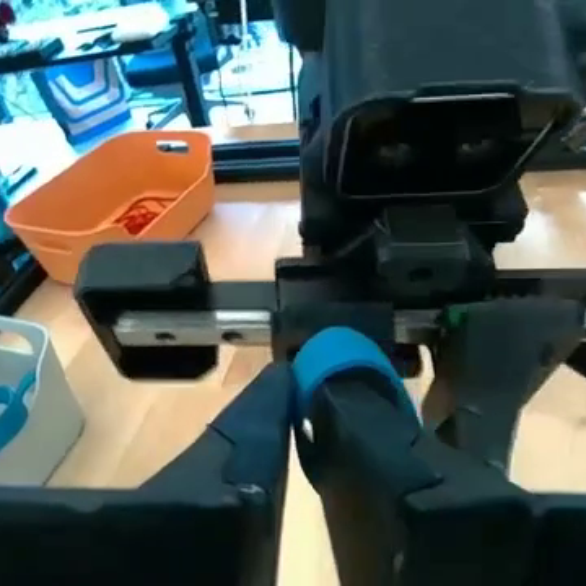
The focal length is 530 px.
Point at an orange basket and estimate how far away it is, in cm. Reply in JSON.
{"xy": [134, 194], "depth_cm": 63.0}
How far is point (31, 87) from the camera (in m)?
3.560
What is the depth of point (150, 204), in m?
0.615
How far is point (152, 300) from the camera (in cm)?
15.0
